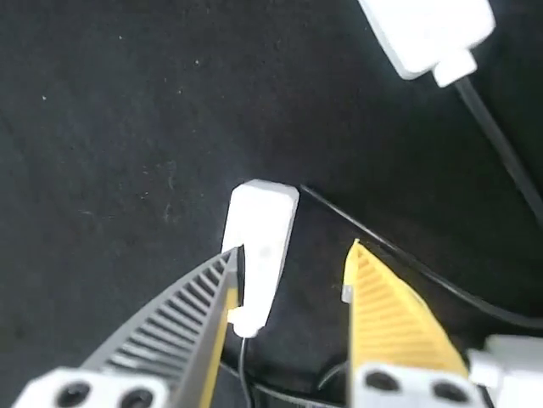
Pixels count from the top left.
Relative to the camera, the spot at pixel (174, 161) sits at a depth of 161mm.
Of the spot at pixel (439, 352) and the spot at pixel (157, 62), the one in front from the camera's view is the spot at pixel (439, 352).
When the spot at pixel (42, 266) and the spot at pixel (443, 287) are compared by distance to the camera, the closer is the spot at pixel (443, 287).
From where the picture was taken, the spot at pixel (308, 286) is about 157mm away.
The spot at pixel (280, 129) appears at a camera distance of 150mm.
